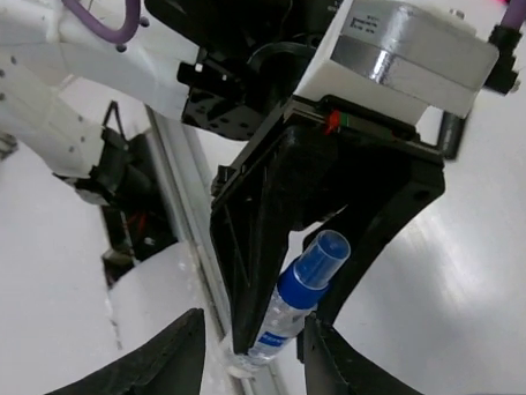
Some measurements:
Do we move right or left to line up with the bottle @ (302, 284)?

Right.

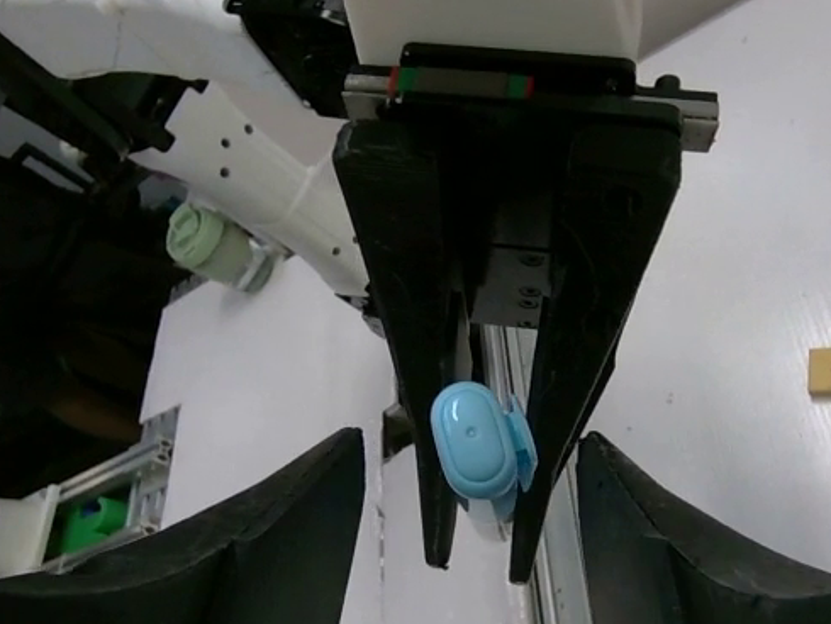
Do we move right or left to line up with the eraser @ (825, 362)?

Right.

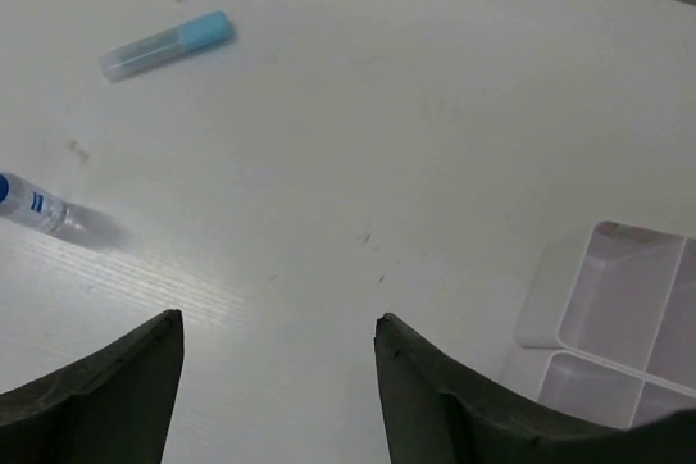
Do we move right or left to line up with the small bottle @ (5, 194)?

Left.

